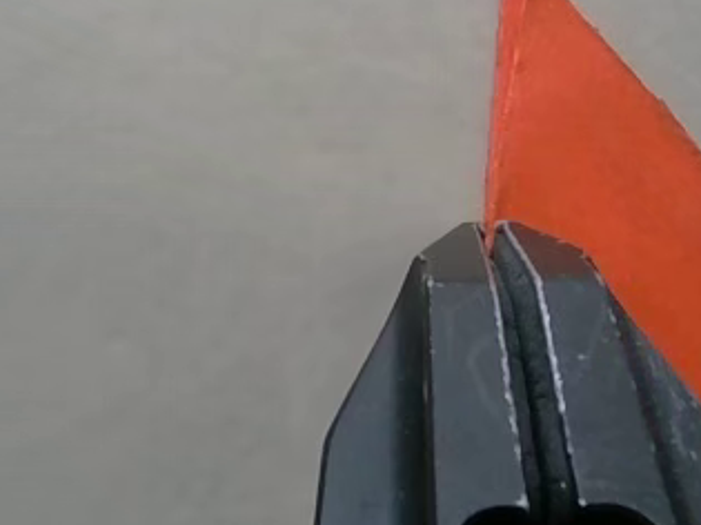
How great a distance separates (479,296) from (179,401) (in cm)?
4.5

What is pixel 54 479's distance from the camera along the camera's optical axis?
0.320 ft

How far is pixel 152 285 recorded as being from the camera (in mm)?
109

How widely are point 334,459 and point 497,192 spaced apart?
5.6cm

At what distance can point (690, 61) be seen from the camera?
0.13m

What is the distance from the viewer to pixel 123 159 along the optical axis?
114 mm

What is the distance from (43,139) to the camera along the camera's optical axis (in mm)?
114

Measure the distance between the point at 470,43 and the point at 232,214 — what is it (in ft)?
0.15

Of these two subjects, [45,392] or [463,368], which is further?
[45,392]

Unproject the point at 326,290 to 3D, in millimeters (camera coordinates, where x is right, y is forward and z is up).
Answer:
(-3, 111, -3)

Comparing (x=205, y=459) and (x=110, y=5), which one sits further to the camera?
(x=110, y=5)

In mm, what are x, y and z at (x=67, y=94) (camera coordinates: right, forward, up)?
(-37, 117, 22)

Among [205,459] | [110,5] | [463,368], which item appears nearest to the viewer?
[463,368]

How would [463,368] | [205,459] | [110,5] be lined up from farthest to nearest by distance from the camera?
1. [110,5]
2. [205,459]
3. [463,368]

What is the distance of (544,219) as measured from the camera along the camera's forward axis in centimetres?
10.8

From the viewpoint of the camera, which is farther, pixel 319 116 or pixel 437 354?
pixel 319 116

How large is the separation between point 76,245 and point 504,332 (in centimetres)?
6.0

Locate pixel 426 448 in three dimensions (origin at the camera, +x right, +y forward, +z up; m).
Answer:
(0.005, 0.062, -0.013)

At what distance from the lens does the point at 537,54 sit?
0.418 ft

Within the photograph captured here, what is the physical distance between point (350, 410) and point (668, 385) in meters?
0.03

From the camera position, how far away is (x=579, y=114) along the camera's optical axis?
0.396 ft

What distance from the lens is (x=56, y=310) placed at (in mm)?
106
